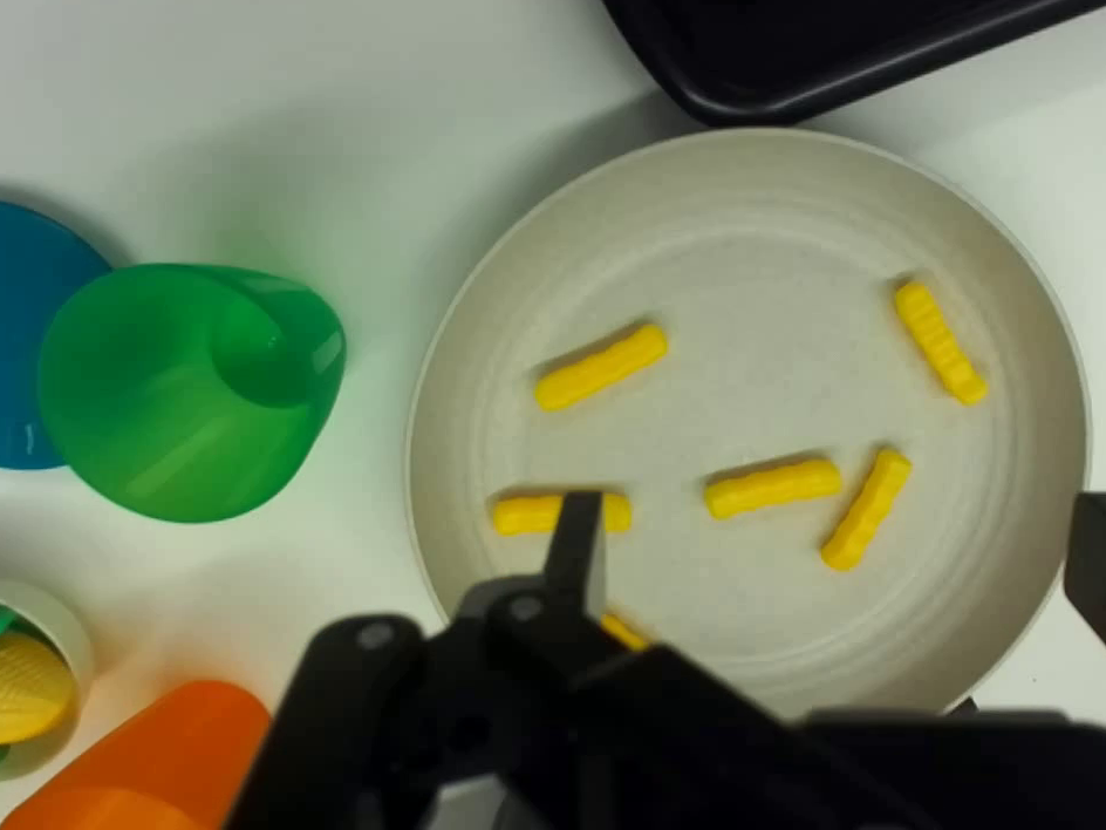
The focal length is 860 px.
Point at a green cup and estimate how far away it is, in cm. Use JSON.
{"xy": [190, 365], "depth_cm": 31.4}
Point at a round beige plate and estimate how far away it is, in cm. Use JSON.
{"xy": [742, 236], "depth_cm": 31.8}
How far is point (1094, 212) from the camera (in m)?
0.33
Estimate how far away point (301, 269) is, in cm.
32.0
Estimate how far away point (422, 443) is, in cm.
30.7
